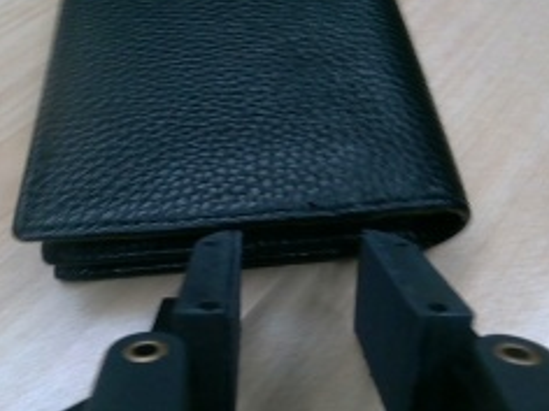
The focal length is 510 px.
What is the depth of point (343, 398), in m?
0.103
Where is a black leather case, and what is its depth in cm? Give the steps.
Location: (238, 114)
Endpoints: (38, 121), (438, 121)
Size in the image = 438 - 38 = 400 px
Real size ~ 8.6 cm
Distance = focal length * real size / size in the image = 510 * 8.6 / 400 = 11.0 cm
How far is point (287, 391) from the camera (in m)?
0.104
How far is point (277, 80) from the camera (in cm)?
11.5
